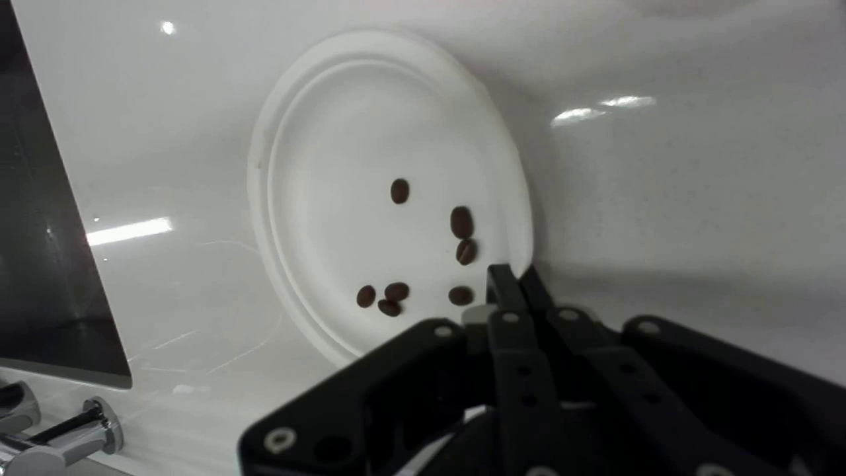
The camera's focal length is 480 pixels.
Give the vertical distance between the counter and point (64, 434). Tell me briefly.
It's 3.9 centimetres up.
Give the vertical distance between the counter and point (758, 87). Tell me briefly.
Its height is 0.0 centimetres.
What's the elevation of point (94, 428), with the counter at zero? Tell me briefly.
It's 1.9 centimetres up.
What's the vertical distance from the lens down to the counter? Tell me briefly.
The camera is at 16.5 centimetres.
